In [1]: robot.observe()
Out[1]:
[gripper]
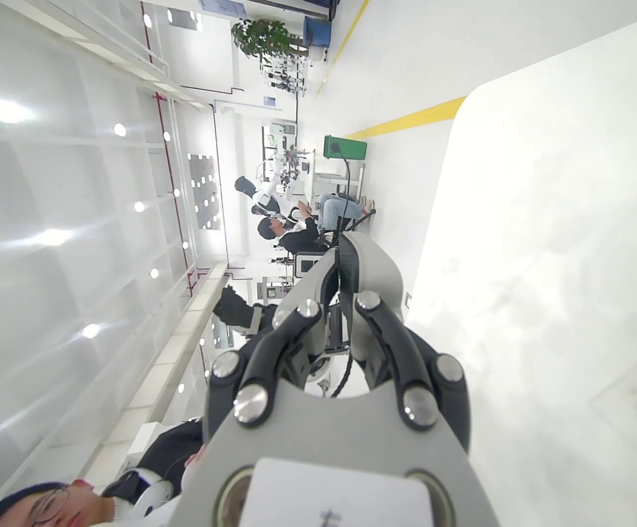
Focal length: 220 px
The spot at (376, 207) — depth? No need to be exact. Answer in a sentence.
The depth of the spot at (376, 207) is 231 cm.
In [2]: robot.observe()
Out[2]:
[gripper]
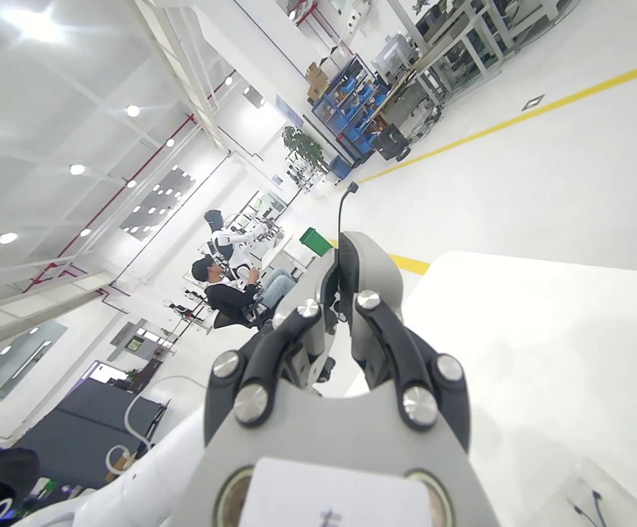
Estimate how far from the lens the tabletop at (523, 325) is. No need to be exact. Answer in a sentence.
The tabletop at (523, 325) lies at roughly 32 cm from the camera.
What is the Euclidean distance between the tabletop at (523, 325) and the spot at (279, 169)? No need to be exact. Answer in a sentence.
The actual distance between the tabletop at (523, 325) and the spot at (279, 169) is close to 677 cm.
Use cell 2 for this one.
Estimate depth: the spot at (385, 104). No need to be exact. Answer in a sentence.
In camera coordinates, the spot at (385, 104) has a depth of 355 cm.
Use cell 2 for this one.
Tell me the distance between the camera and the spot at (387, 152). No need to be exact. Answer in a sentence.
The spot at (387, 152) is at a depth of 365 cm.
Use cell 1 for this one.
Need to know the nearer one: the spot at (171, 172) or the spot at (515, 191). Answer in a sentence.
Out of the spot at (171, 172) and the spot at (515, 191), closest to the camera is the spot at (515, 191).
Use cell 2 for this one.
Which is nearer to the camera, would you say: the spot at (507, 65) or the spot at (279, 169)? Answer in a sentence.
When the spot at (507, 65) and the spot at (279, 169) are compared by distance to the camera, the closer is the spot at (507, 65).
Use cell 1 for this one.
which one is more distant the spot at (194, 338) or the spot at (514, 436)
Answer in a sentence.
Of the spot at (194, 338) and the spot at (514, 436), the more remote from the camera is the spot at (194, 338).
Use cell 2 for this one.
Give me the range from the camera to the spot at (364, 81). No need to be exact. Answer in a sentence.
Along the camera's viewing axis, the spot at (364, 81) is 397 cm out.
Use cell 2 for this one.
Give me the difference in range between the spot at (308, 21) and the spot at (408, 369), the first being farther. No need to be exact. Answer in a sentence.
Taking the spot at (408, 369) as the reference, the spot at (308, 21) is farther away by 505 cm.
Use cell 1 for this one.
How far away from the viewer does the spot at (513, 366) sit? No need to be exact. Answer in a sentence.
The scene depth at the spot at (513, 366) is 28 cm.
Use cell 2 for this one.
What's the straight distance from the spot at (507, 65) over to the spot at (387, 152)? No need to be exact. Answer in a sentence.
The direct distance between the spot at (507, 65) and the spot at (387, 152) works out to 167 cm.
